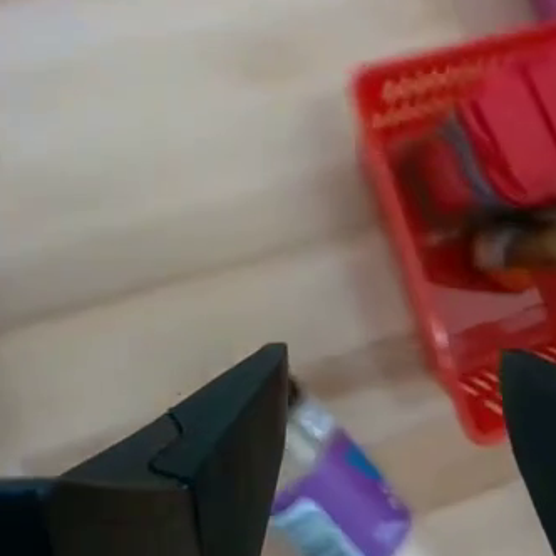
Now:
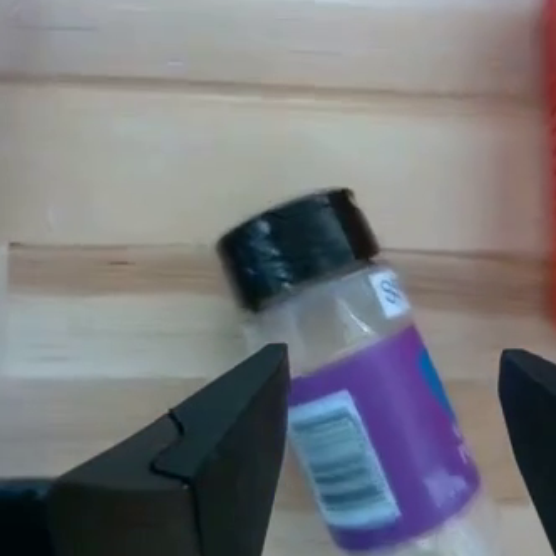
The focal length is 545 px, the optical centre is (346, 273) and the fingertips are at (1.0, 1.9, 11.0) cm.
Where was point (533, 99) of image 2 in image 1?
[371, 221]
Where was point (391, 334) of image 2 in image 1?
[323, 445]
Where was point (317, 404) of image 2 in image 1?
[293, 509]
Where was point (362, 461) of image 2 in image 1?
[331, 535]
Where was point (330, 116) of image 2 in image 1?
[229, 284]
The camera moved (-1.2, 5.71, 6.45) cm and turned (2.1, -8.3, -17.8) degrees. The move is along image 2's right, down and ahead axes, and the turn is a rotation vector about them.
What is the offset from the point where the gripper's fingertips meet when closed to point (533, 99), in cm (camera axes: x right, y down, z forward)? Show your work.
In image 1: (371, 221)
Lens distortion: small
Without the rotation = (371, 221) rotated by (-2.1, 8.3, 17.8) degrees = (462, 263)
Shift in y = 263 - 99 = 164 px
Pixels from centre = 263 - 273 = -10 px
Depth = (focal length · move down - pixels from centre · move ahead) / shift = (545 · 5.71 - (-10) · 6.45) / 164 = (3111.95 - (-64.5)) / 164 = 3176.45 / 164 = 19.4 cm
Right of the camera = (x - centre x) · depth / focal length = (533 - 346) · 19.4 / 545 = 6.7 cm
Down from the camera = (y - centre y) · depth / focal length = (99 - 273) · 19.4 / 545 = -6.2 cm
From the fingertips = (right, down, depth) - fingertips = (6.7, -6.2, 19.4) - (1.0, 1.9, 11.0) = (5.7, -8.1, 8.4) cm
Between the fingers? no
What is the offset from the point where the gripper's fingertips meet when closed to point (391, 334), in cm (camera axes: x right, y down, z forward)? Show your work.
In image 1: (323, 445)
Lens distortion: small
Without the rotation = (323, 445) rotated by (-2.1, 8.3, 17.8) degrees = (346, 463)
Shift in y = 463 - 334 = 129 px
Pixels from centre = 463 - 273 = 190 px
Depth = (focal length · move down - pixels from centre · move ahead) / shift = (545 · 5.71 - 190 · 6.45) / 129 = (3111.95 - 1225.5) / 129 = 1886.45 / 129 = 14.6 cm
Right of the camera = (x - centre x) · depth / focal length = (391 - 346) · 14.6 / 545 = 1.2 cm
Down from the camera = (y - centre y) · depth / focal length = (334 - 273) · 14.6 / 545 = 1.6 cm
From the fingertips = (right, down, depth) - fingertips = (1.2, 1.6, 14.6) - (1.0, 1.9, 11.0) = (0.2, -0.3, 3.6) cm
Between the fingers? no
